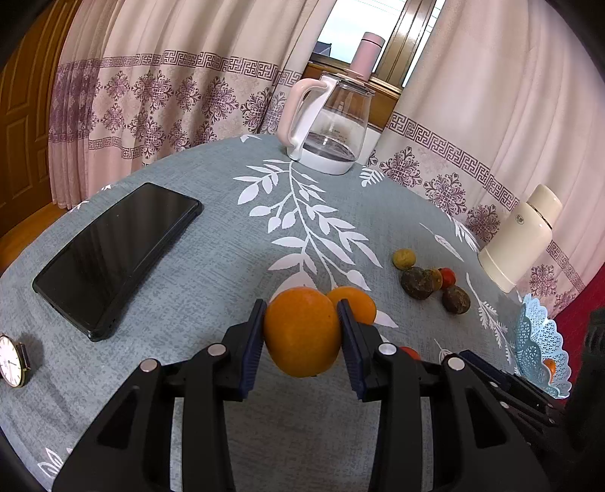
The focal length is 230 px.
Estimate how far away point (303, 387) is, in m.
0.126
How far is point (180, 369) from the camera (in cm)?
6.8
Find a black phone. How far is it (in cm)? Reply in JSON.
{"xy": [114, 238], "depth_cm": 13.8}
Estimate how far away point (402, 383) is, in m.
0.057
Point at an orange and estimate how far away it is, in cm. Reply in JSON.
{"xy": [301, 328], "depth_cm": 9.4}
